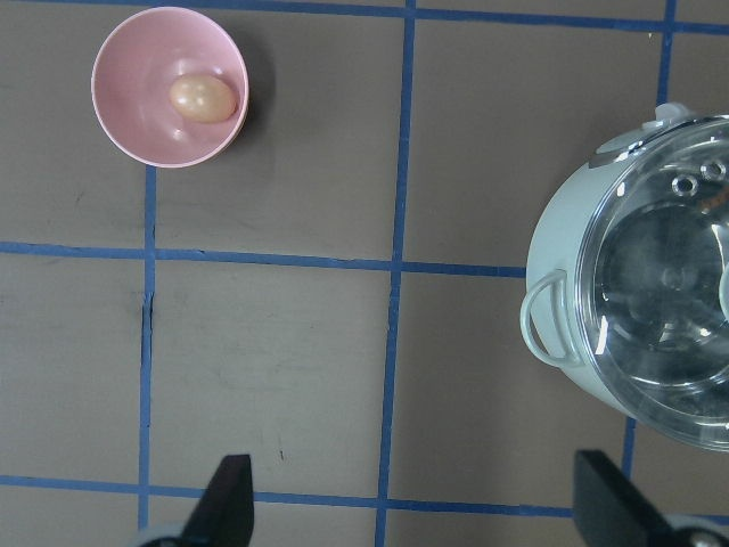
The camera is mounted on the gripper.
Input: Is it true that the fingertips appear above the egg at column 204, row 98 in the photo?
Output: no
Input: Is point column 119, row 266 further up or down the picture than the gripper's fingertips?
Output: up
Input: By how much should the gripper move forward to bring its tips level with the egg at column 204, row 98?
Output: about 12.7 in
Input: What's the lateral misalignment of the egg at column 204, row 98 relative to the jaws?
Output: left 6.1 in
